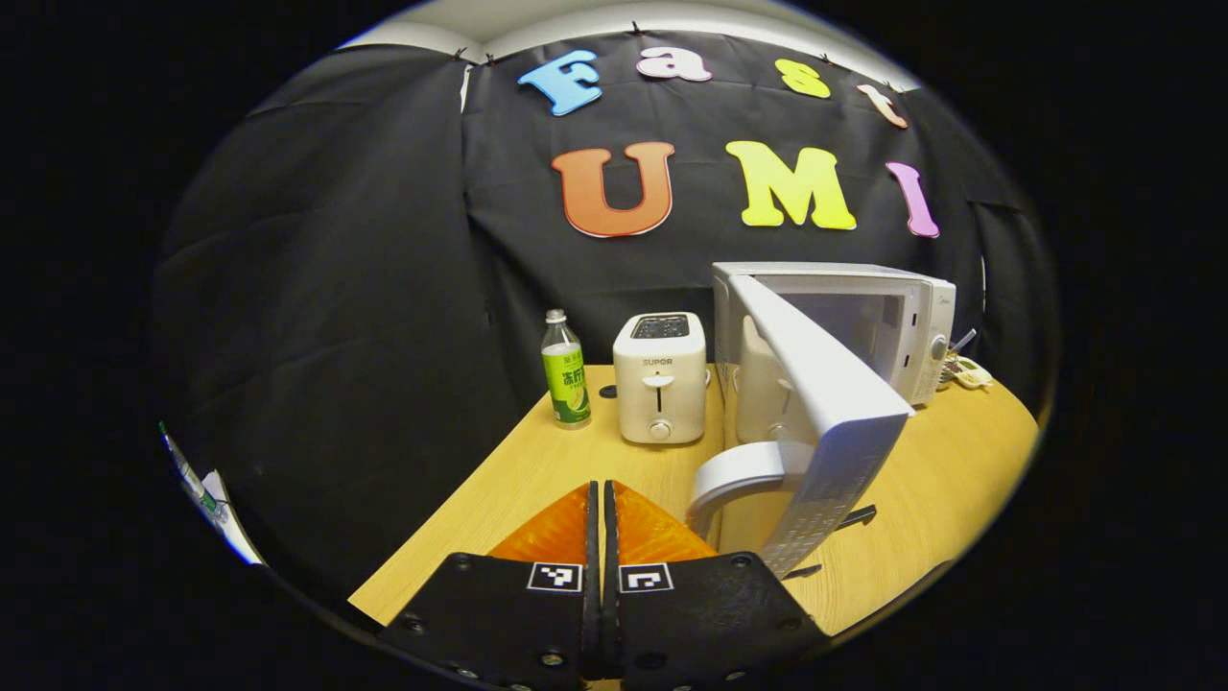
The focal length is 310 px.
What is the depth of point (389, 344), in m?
0.52
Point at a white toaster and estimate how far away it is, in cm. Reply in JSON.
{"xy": [658, 344], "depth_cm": 37.3}
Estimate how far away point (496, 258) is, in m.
0.71
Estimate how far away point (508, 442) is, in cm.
43.5
